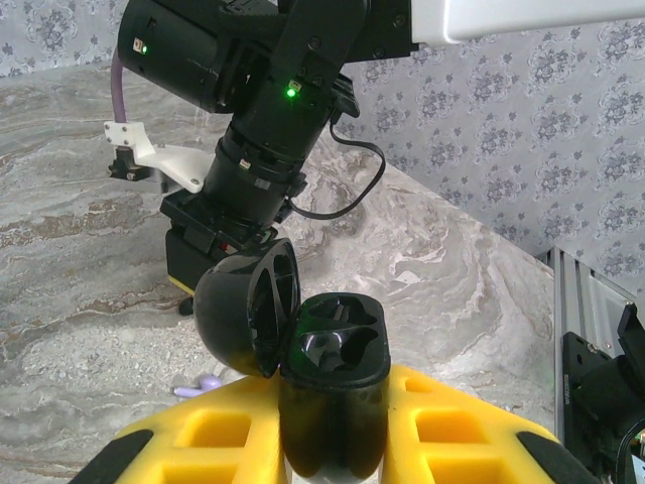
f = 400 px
Q: Is the charging case at pixel x=337, y=348 nearer than 4 cm to the camera or not? (Y/N)
A: N.
Q: Which of these is closer to the viewer: the spot at x=243, y=424 or the spot at x=536, y=257? Reply in plain English.
A: Comparing the spot at x=243, y=424 and the spot at x=536, y=257, the smaller distance from the camera belongs to the spot at x=243, y=424.
Q: Please report the distance between the lens and the spot at x=264, y=32. Give it in centimetres. Round it. Reply in plain English.
A: The camera sees the spot at x=264, y=32 at a depth of 21 cm.
Q: What is the distance between the camera and the spot at x=296, y=105 (centimetres)? Round it. Reply in plain English.
A: Measured from the camera, the spot at x=296, y=105 is 23 cm away.
Q: quick check: the spot at x=371, y=224 or the spot at x=146, y=277 closer to cam? Reply in plain English.
A: The spot at x=371, y=224 and the spot at x=146, y=277 differ in depth, and the closer of them is the spot at x=146, y=277.
